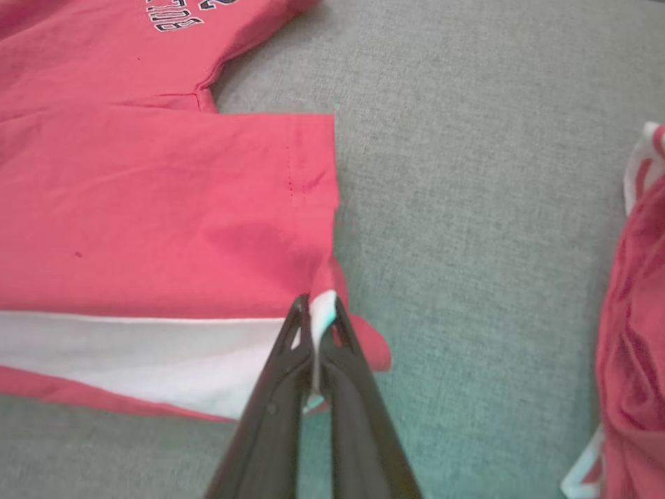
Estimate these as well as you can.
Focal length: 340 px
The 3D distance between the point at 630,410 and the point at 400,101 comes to 151 mm.
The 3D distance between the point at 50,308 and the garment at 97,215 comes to 43 mm.
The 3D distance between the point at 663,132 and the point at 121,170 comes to 215 mm.
